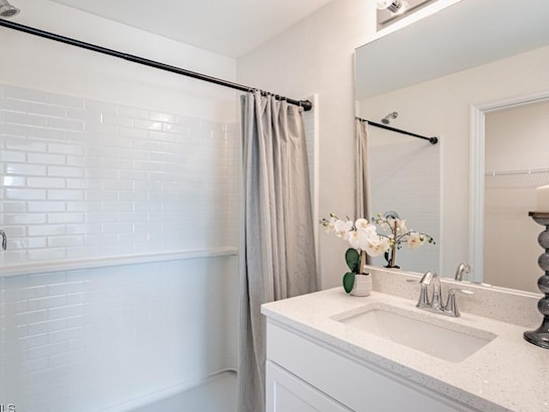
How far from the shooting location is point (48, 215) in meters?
1.66

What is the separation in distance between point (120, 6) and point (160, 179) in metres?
1.01

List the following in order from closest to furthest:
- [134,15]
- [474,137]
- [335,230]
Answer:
1. [474,137]
2. [335,230]
3. [134,15]

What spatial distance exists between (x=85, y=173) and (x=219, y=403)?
1.65 meters

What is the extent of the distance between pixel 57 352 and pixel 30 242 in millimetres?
636

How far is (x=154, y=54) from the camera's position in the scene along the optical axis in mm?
2056

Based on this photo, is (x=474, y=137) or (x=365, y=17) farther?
(x=365, y=17)

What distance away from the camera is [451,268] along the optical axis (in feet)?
4.12

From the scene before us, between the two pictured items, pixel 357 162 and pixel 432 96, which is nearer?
pixel 432 96

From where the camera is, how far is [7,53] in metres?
1.57

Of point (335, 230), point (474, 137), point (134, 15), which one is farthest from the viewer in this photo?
point (134, 15)

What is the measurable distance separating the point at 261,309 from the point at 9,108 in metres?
1.63

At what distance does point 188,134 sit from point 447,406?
2.01 m

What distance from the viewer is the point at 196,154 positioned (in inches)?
86.9

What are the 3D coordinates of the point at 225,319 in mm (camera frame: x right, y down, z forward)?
(-373, 864, 2344)

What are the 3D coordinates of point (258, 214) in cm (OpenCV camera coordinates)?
(-8, 4, 162)

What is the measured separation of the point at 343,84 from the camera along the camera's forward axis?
1.63 metres

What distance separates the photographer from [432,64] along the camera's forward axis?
133 centimetres

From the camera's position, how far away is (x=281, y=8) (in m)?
1.76

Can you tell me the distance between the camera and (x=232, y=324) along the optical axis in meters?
2.36

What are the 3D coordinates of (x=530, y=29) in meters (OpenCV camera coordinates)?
(0.86, -0.59, 1.07)

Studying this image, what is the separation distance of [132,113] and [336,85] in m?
1.26

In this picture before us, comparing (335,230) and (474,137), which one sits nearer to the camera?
(474,137)
